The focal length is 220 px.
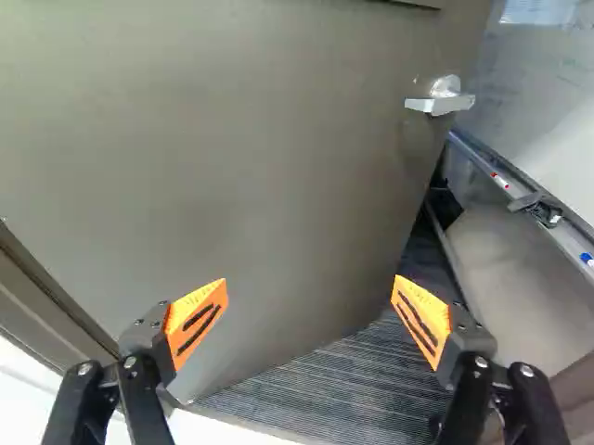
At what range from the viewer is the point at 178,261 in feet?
1.570

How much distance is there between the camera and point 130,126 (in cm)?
31.8

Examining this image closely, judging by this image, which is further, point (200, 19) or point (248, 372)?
point (248, 372)

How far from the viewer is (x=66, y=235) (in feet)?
1.186

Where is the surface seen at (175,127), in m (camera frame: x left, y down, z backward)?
(0.199, -0.161, -0.342)

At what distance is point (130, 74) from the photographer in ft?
0.943

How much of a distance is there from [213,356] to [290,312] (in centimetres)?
28.8

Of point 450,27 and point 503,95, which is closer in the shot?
point 450,27

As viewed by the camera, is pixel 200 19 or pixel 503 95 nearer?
pixel 200 19

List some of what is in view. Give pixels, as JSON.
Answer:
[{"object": "metal rail", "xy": [570, 244]}]

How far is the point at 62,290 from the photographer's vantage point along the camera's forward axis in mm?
409

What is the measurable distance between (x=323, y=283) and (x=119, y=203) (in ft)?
1.889

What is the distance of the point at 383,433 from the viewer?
0.811 m

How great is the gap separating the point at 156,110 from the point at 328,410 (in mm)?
1087

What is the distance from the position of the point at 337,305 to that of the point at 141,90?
32.77 inches

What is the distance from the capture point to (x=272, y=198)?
0.483 m

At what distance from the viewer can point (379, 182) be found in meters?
0.584

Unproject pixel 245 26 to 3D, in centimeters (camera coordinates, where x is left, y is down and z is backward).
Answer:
(8.3, -28.9, -30.7)
